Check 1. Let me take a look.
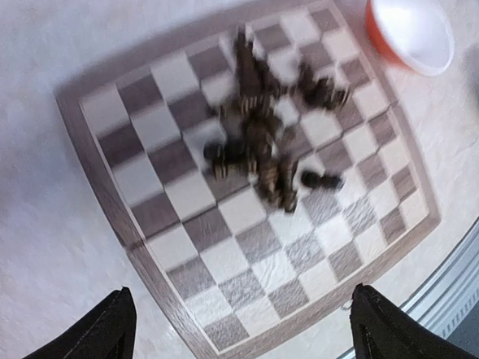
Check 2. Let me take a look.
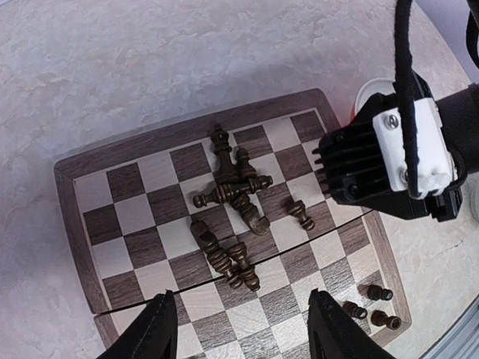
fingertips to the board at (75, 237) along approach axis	107 mm.
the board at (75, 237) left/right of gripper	Left.
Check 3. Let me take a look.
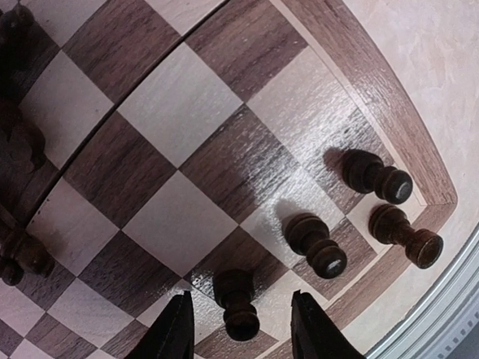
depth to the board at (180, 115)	90 mm.
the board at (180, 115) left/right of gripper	Left.
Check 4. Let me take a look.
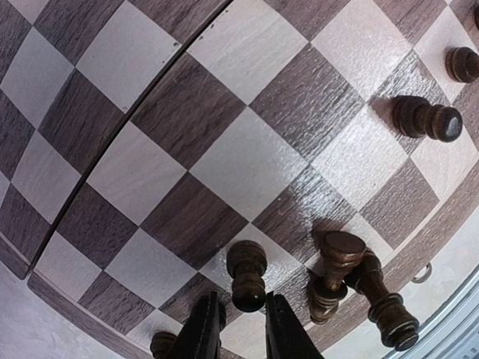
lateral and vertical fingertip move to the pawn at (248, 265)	2 mm right, then 13 mm up.
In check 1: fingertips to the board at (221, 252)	126 mm.
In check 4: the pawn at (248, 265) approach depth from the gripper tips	9 mm.
